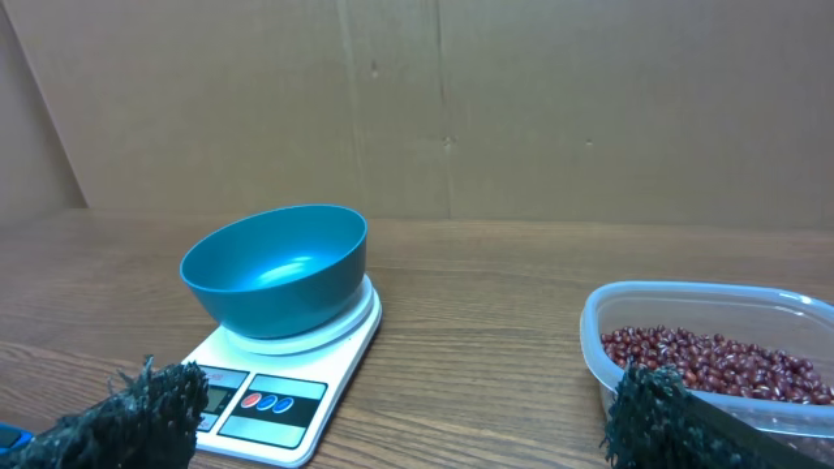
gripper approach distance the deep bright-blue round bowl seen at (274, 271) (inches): 13
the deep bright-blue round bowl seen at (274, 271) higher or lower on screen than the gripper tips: higher
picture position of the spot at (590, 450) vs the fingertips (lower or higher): lower
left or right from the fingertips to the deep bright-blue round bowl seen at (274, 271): left
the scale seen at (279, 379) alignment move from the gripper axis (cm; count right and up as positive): (-11, -18)
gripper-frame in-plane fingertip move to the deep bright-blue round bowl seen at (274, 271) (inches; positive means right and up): (-6, -6)
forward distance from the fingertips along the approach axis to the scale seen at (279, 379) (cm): 19
